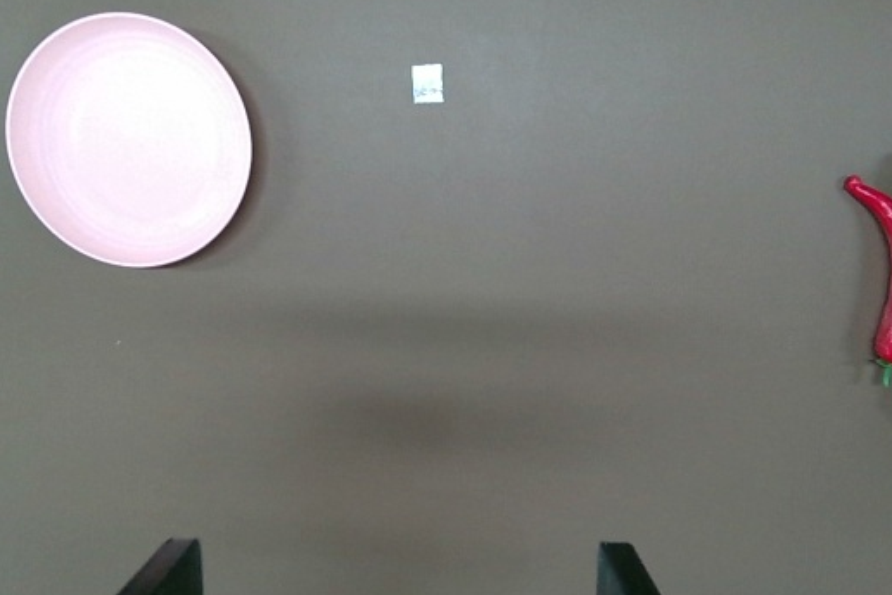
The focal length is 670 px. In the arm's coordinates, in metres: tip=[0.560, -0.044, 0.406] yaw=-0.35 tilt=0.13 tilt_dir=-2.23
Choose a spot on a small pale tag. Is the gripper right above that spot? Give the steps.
Small pale tag: pixel (427, 85)
Where the gripper would land: (451, 272)
Error right in the picture ≈ -0.017 m
Error up in the picture ≈ 0.154 m
Picture right, in the arm's axes = (cos(yaw), sin(yaw)) = (cos(-0.35), sin(-0.35)) = (0.939, -0.343)
Picture up, in the arm's axes = (-sin(yaw), cos(yaw)) = (0.343, 0.939)
Move = error right × picture right + error up × picture up = -0.017 × (0.939, -0.343) + 0.154 × (0.343, 0.939) = (0.037, 0.150) m
Target = tip + move = (0.560, -0.044) + (0.037, 0.150) = (0.597, 0.106) m
Length of the move = √(0.037² + 0.150²) = 0.154 m
Lined up (within 0.02 m)? 0.154 ≥ 0.02, so no
